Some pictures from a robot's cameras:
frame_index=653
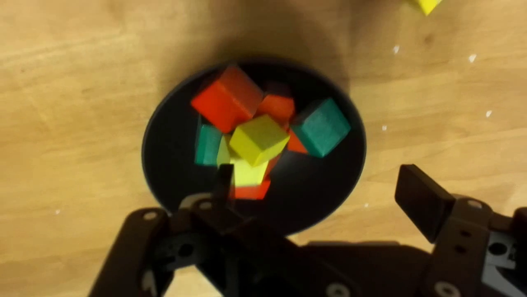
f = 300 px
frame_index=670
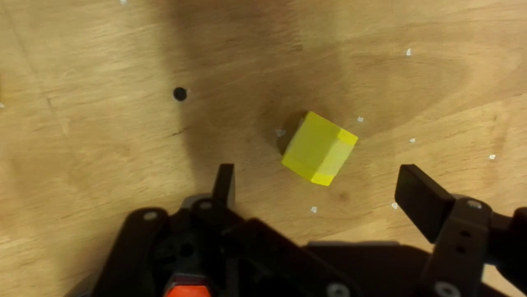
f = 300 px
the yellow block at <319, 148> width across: 3.8 cm
